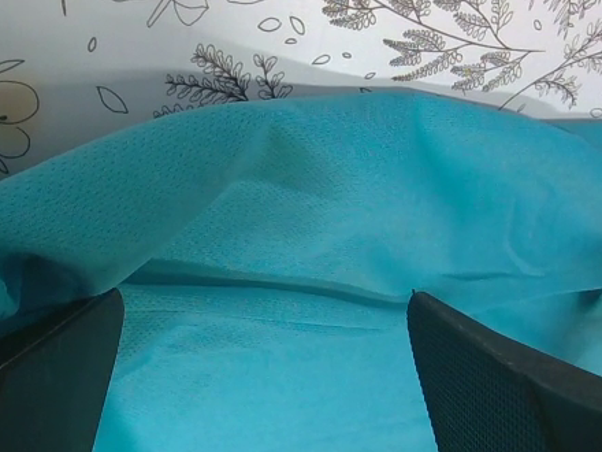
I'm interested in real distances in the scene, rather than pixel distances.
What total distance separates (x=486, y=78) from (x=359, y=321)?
109mm

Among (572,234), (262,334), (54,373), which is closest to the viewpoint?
(54,373)

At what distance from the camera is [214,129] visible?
135 millimetres

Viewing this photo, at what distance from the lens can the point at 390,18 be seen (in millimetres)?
167

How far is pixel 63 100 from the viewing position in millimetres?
129

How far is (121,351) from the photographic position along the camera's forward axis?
17.2 cm

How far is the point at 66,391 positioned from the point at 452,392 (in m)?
0.081

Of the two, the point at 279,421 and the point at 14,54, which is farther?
the point at 279,421

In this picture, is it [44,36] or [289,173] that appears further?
[289,173]

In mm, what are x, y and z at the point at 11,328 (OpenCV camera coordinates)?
(-61, 21, 108)

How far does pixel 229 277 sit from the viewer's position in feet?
0.596

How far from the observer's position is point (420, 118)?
18.4 cm

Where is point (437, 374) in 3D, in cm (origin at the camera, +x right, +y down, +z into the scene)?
(3.1, 3.4, 12.5)

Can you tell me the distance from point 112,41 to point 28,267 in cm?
5.8

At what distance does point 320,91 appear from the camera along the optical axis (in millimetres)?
168

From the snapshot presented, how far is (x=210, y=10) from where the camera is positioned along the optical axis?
13.6cm

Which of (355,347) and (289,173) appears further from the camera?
(355,347)

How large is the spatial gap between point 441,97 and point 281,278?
85mm

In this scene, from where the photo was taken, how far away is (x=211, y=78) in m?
0.146

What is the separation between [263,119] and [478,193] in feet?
0.385

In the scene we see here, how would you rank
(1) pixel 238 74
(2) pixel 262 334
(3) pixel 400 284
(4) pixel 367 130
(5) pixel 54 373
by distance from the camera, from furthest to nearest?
(3) pixel 400 284, (2) pixel 262 334, (4) pixel 367 130, (1) pixel 238 74, (5) pixel 54 373

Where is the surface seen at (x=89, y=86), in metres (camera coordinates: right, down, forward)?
(-0.053, -0.035, 0.130)

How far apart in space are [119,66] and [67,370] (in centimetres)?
7.4
